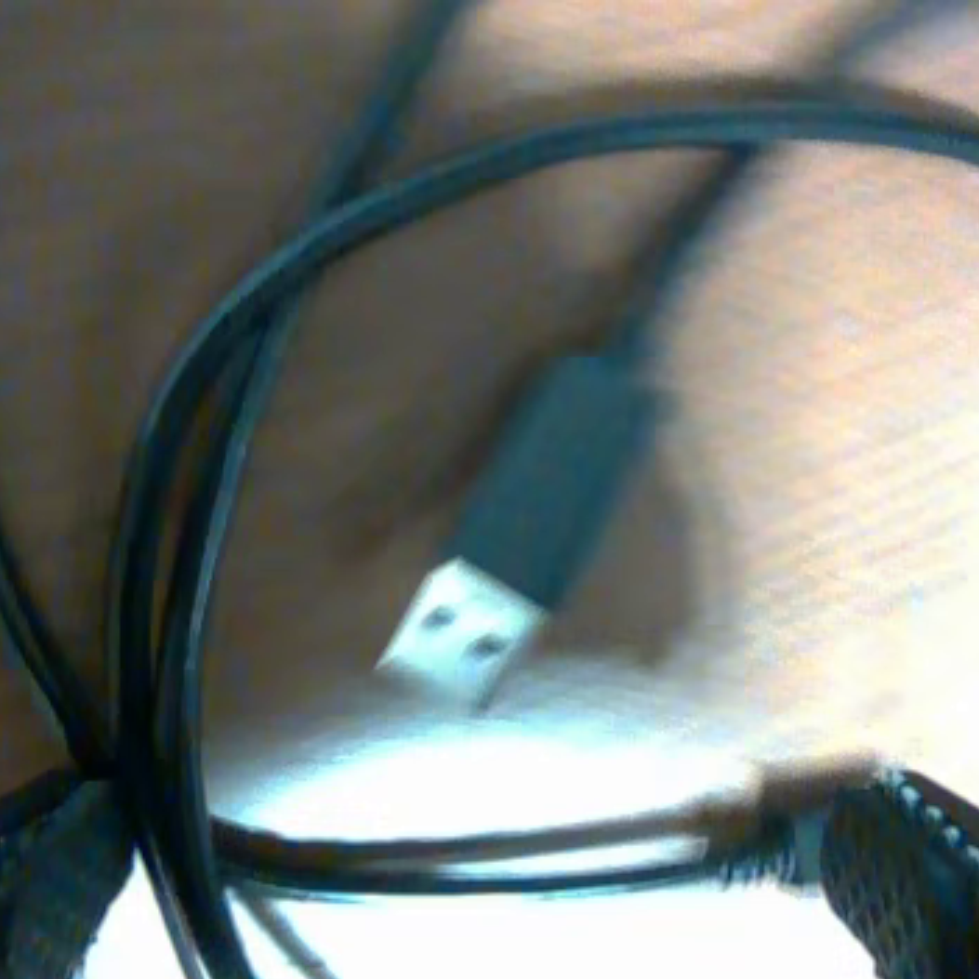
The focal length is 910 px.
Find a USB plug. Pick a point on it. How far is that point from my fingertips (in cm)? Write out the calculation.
Where the fingertips would meet: at (474, 824), depth ≈ 9.5 cm
USB plug: at (522, 542), depth ≈ 10.2 cm
Forward = object depth − fingertip depth = 10.2 − 9.5 = 0.7 cm
Right of the fingertips ≈ 0.5 cm
Down from the fingertips ≈ -2.9 cm
Distance = √(forward² + right² + down²) = √(0.7² + 0.5² + (-2.9)²) = 3.0 cm
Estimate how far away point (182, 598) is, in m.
0.10
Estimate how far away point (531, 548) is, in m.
0.10
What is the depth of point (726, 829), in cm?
12.5
